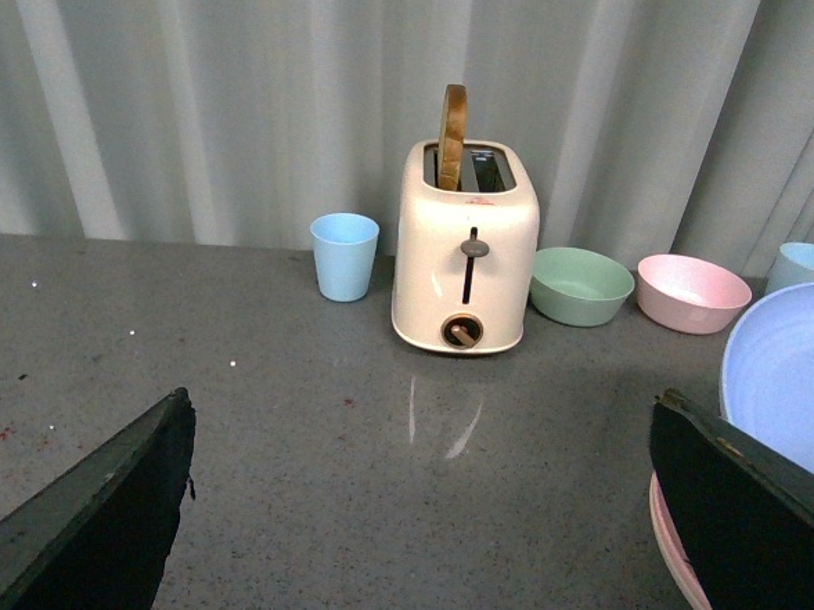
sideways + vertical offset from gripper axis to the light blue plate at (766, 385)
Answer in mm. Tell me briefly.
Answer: It's 217 millimetres right and 132 millimetres down.
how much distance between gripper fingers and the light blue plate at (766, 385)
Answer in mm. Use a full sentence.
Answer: Right now, the light blue plate at (766, 385) is 303 millimetres from the gripper tips.
